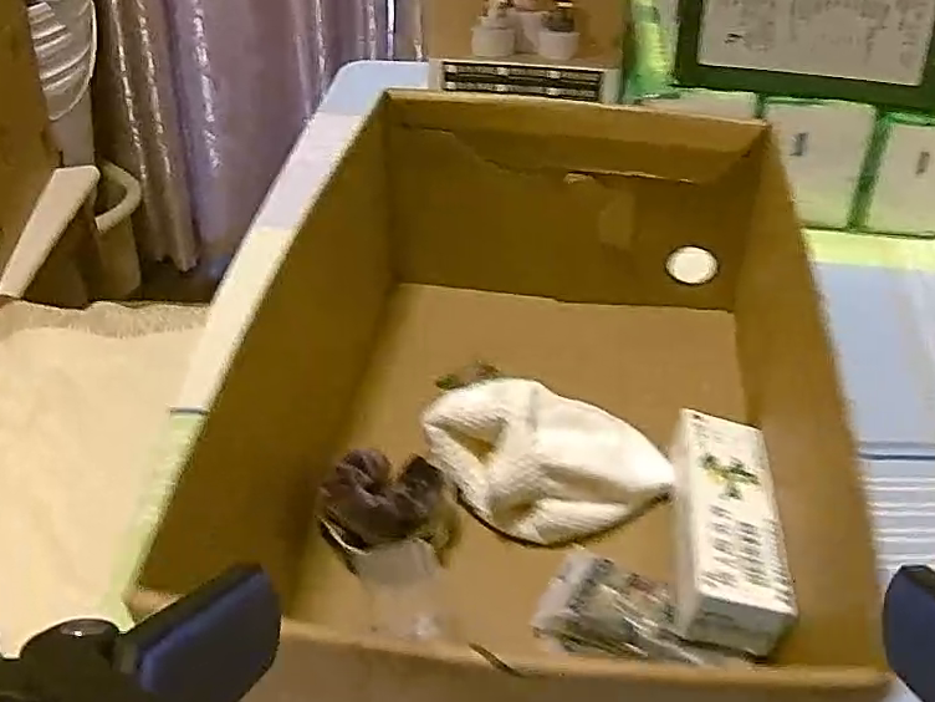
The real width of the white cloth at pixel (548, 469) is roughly 6.9 centimeters.
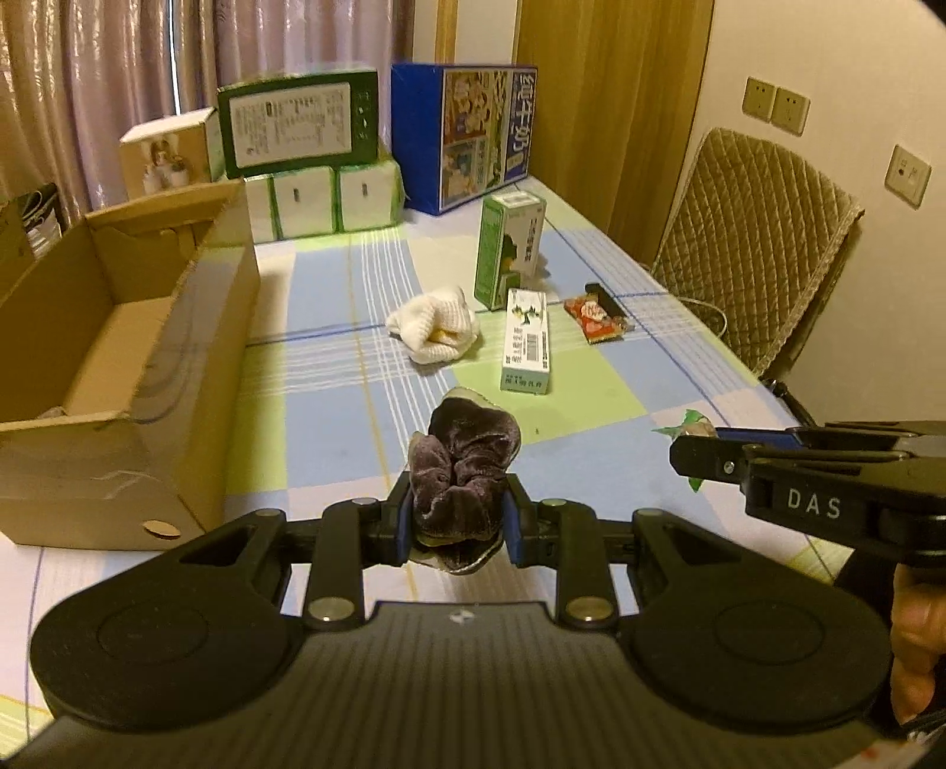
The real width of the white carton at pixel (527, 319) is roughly 3.8 centimeters.
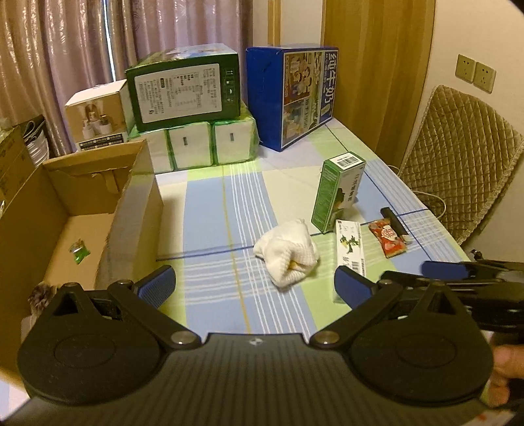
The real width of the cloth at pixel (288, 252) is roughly 6.4 centimeters.
